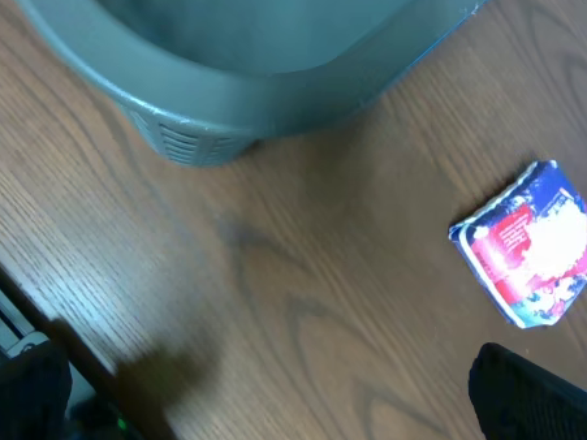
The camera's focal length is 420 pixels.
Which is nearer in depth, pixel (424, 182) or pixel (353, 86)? Pixel (353, 86), by the look of it.
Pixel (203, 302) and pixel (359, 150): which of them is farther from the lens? Pixel (359, 150) is further.
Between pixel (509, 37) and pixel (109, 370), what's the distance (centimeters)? Estimated: 57.1 cm.
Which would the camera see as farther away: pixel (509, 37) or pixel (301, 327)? Pixel (509, 37), by depth.
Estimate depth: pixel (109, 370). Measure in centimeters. Approximately 35.6 cm.
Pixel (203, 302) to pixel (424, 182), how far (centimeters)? Approximately 26.4 cm.
